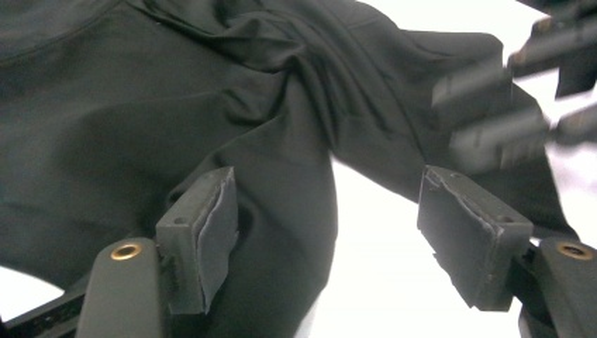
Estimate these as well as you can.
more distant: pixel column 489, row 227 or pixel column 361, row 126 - pixel column 361, row 126
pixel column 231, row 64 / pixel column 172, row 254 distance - 18.6 centimeters
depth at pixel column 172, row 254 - 6.5 centimeters
